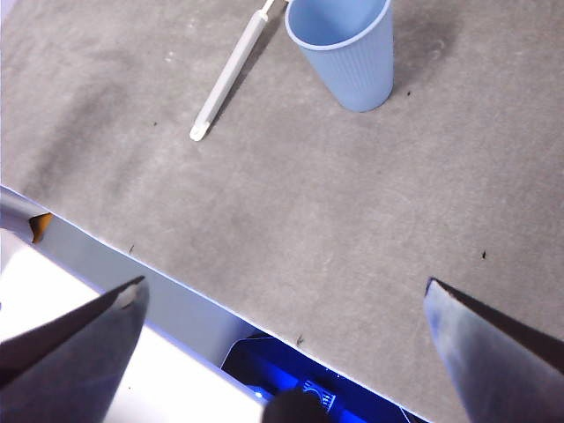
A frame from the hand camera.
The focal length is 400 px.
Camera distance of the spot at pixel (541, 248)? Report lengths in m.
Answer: About 0.294 metres
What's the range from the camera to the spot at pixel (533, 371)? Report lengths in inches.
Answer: About 2.8 inches
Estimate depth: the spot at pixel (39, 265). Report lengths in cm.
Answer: About 48.3 centimetres
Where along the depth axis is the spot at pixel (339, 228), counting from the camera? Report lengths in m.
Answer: About 0.357 metres
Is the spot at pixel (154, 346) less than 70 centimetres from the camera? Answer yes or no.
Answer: Yes
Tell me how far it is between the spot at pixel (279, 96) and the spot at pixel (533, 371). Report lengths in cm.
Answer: About 39.6 centimetres
